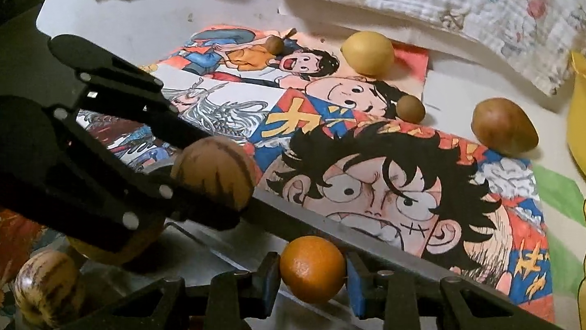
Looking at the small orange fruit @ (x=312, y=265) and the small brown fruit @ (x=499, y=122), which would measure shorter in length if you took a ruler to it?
small orange fruit

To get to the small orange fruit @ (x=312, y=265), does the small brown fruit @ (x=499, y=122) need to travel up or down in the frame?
down

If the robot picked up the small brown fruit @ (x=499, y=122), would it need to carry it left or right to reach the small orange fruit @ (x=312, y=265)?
left

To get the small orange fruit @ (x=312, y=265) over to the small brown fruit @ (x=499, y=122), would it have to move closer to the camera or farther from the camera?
farther

